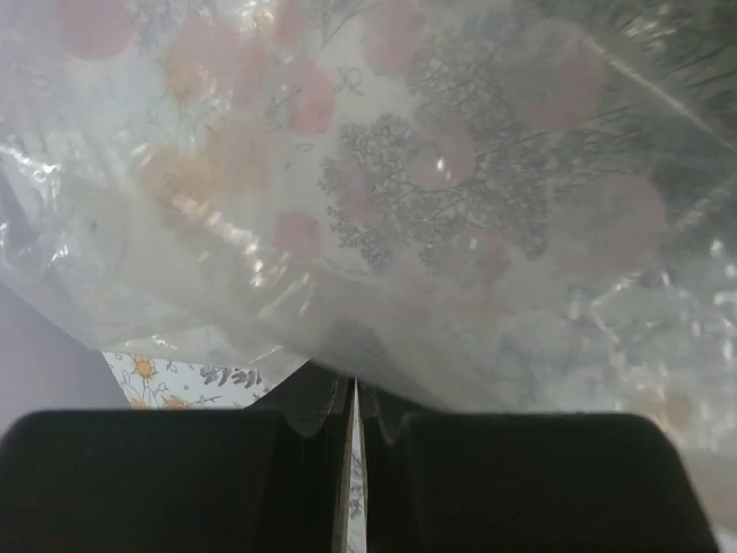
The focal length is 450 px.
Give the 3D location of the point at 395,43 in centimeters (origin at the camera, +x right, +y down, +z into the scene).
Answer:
(1.2, -7.7, 14.5)

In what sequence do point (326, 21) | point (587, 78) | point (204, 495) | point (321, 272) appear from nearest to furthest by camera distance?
point (204, 495) → point (587, 78) → point (326, 21) → point (321, 272)

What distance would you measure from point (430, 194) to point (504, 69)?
0.149ft

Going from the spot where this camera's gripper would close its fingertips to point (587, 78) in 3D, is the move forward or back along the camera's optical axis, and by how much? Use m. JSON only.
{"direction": "back", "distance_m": 0.021}

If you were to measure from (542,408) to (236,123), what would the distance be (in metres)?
0.165

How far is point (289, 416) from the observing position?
0.075 meters

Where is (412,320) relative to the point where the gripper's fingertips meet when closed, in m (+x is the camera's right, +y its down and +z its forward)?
(0.023, -0.002, 0.034)

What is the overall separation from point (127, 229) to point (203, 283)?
0.051 meters

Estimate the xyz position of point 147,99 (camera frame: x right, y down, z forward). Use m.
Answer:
(-0.091, -0.078, 0.193)

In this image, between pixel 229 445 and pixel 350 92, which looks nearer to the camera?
pixel 229 445

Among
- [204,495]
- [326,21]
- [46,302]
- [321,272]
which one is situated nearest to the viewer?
[204,495]

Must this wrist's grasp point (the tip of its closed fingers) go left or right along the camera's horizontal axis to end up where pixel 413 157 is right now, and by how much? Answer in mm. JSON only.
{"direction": "right", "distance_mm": 20}

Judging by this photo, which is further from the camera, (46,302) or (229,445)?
(46,302)

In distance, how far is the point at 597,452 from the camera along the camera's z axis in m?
0.032

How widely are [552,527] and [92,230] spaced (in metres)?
0.269

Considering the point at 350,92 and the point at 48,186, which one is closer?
the point at 350,92

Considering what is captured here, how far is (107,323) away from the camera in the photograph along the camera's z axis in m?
0.269

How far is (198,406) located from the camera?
26.7cm

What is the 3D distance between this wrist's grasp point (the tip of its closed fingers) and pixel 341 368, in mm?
47

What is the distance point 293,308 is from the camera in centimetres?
20.6

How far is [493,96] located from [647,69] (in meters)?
0.041

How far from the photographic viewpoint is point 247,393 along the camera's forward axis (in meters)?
0.243

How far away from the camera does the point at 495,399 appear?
0.599 feet

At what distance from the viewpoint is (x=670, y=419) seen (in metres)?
0.157

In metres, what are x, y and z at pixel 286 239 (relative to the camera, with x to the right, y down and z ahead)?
(-0.031, -0.018, 0.193)

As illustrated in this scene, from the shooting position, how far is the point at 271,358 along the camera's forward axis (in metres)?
0.225
